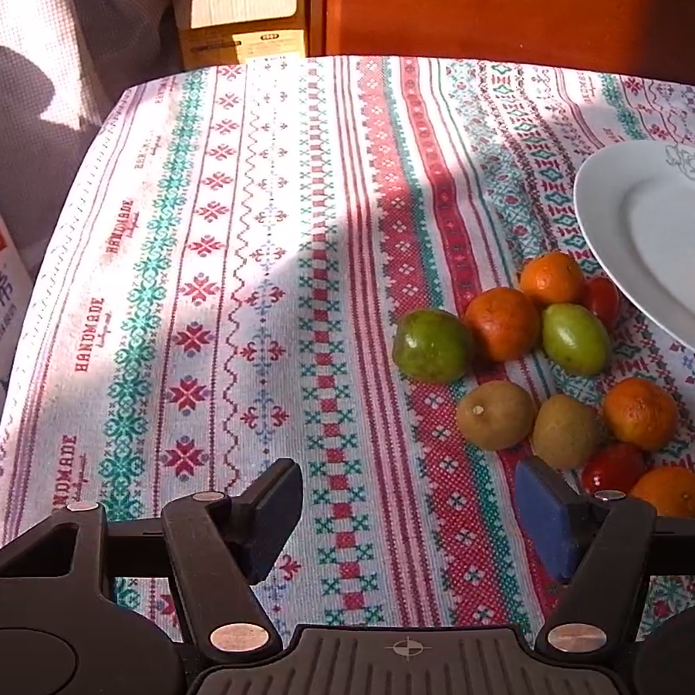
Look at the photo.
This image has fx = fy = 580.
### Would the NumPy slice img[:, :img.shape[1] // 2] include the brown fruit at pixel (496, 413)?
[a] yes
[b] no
[b]

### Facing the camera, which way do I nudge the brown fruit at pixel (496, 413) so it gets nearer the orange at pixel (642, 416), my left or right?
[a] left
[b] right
[a]

